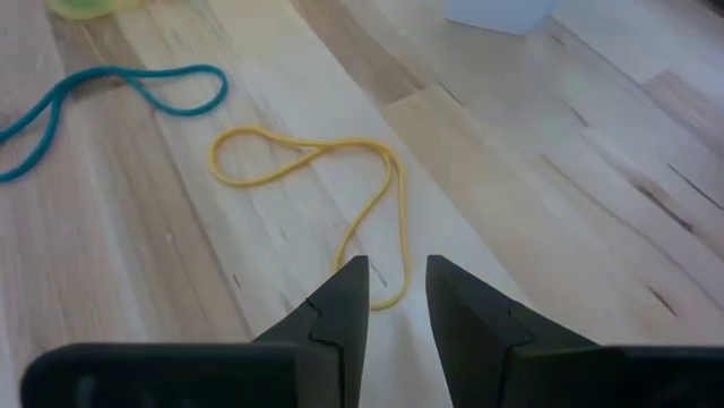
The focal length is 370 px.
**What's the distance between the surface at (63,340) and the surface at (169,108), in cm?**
Looks like 11.2 cm.

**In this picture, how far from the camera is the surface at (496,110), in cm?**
Around 18.7 cm.

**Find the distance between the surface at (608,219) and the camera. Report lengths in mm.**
159 mm or so.

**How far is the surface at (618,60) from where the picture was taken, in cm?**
Roughly 20.5 cm.

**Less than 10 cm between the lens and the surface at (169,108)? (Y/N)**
N

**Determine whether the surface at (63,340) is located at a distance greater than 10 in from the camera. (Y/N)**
N

